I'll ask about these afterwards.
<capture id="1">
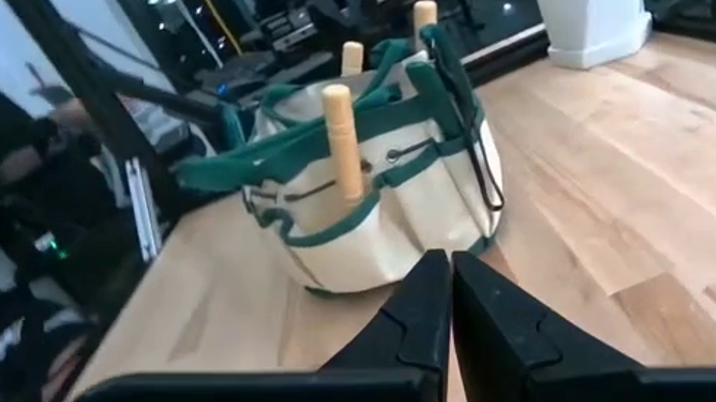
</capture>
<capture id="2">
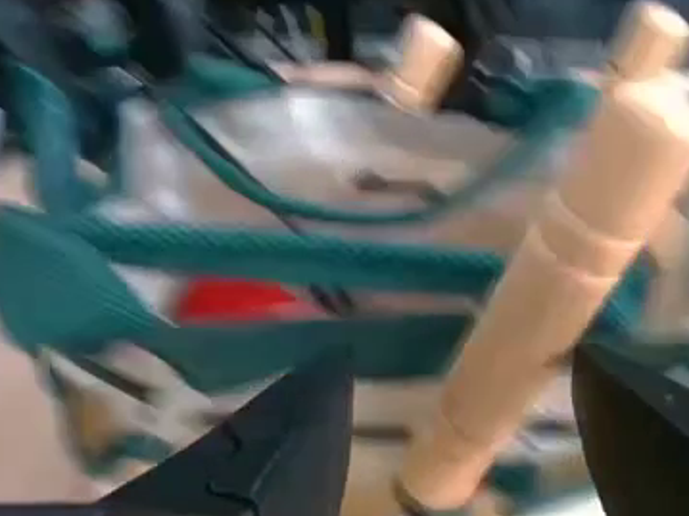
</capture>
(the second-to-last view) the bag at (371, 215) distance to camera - 0.314 m
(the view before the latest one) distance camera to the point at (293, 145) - 0.310 m
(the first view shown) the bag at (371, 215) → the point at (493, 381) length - 0.244 m
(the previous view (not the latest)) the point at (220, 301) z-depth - 0.482 m
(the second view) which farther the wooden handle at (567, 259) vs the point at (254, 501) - the wooden handle at (567, 259)
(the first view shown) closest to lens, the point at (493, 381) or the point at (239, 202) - the point at (493, 381)
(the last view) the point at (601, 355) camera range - 0.093 m
